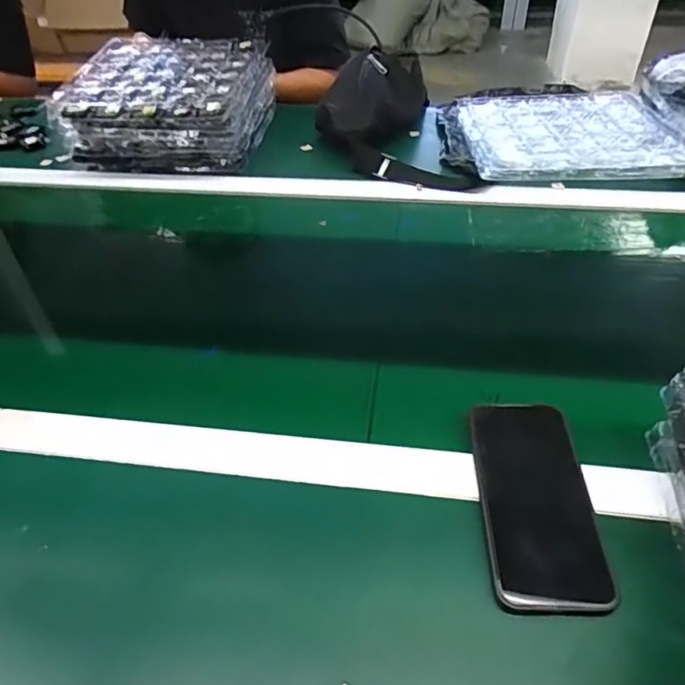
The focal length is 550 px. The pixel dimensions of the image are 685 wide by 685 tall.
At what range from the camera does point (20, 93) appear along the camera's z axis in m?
1.057

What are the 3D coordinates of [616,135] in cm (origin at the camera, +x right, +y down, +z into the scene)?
(37.1, -28.0, 74.2)

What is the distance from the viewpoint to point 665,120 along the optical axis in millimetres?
768

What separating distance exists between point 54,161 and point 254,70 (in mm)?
343

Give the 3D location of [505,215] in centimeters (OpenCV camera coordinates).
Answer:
(22.8, -17.8, 76.6)

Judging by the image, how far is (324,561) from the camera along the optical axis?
1.328 feet

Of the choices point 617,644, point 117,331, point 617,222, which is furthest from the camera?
point 117,331

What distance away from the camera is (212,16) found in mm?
1106

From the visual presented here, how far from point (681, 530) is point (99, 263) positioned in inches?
38.27

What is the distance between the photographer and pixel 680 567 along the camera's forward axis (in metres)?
0.368

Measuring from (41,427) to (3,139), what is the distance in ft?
2.039

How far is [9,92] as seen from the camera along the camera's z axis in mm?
1042

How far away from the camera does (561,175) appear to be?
0.709m

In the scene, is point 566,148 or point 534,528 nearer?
point 534,528

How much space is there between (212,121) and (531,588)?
664 millimetres

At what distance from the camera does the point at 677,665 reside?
1.085 feet

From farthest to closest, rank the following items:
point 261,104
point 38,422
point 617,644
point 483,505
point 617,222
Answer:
1. point 261,104
2. point 617,222
3. point 38,422
4. point 483,505
5. point 617,644

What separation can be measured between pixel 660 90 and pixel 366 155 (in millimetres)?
451

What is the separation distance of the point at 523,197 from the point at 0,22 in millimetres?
1007

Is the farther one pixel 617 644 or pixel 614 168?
pixel 614 168

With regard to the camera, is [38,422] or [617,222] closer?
[38,422]

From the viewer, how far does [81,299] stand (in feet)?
3.388

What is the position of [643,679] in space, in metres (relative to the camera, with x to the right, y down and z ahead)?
(0.179, 0.201, 0.327)
